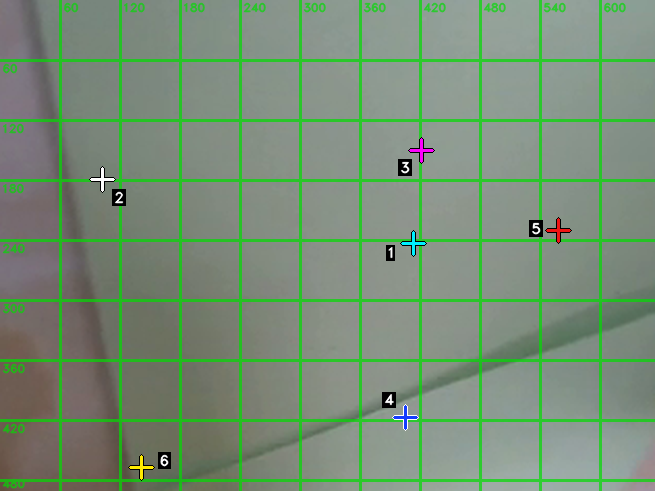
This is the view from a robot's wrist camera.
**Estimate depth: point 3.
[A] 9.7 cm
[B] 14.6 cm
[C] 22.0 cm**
A

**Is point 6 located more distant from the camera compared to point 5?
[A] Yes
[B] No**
B

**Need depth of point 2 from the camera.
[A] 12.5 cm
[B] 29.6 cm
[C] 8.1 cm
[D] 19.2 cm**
C

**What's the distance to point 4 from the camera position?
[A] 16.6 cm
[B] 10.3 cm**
B

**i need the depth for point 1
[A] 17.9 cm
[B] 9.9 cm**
B

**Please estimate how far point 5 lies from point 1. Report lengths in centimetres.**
2.2 cm

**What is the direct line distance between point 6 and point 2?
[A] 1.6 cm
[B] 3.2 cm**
B

